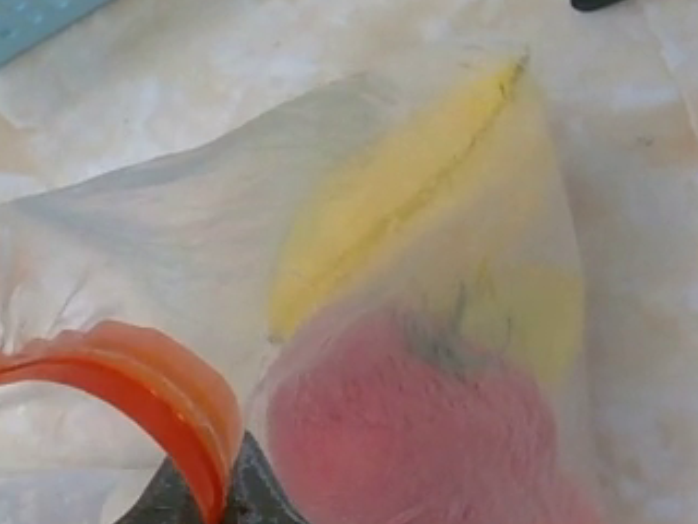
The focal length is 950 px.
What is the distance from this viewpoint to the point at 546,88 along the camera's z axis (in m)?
0.406

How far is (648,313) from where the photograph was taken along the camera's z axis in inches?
14.96

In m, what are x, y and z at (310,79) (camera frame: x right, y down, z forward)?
(-0.019, -0.082, 0.431)

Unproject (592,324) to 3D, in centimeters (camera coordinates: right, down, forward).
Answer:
(9.4, 2.5, 38.4)

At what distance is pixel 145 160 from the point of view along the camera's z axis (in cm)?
44.4

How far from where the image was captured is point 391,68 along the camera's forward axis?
0.419 metres

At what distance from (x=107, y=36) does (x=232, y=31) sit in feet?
0.215

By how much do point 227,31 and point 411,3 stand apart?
0.086 m

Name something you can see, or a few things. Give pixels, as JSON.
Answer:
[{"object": "orange-red zipper", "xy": [81, 367]}, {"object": "banana", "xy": [387, 193]}]

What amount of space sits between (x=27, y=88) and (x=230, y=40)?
10.9 centimetres

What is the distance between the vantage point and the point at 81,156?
451mm

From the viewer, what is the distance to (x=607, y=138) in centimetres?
39.7

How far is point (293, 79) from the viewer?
433 millimetres

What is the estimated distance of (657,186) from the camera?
38.9cm
